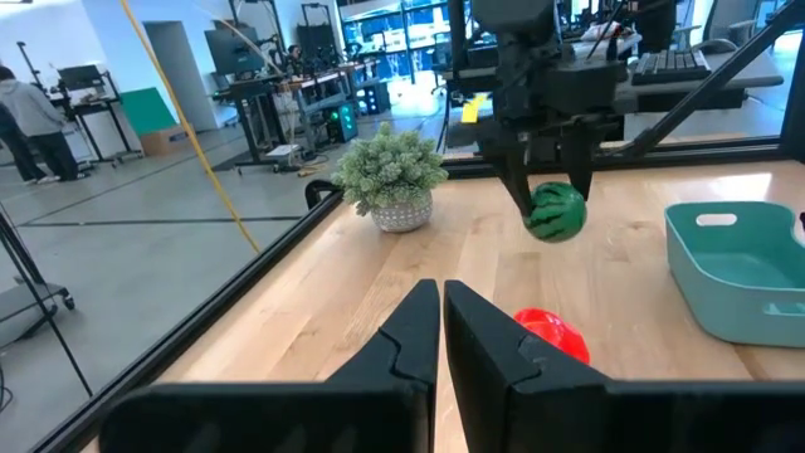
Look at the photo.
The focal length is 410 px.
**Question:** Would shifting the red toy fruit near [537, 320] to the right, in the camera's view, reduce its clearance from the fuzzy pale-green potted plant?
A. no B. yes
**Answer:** A. no

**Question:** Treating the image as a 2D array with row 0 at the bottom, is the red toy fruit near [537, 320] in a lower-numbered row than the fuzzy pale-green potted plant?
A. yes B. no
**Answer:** A. yes

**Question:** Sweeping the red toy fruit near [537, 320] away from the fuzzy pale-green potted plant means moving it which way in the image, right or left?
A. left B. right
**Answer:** B. right

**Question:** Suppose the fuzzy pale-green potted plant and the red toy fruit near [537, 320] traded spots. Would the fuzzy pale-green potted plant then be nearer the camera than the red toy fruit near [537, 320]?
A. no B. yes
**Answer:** B. yes

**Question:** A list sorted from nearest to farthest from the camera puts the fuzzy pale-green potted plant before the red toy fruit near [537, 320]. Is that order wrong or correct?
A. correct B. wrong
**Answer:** B. wrong

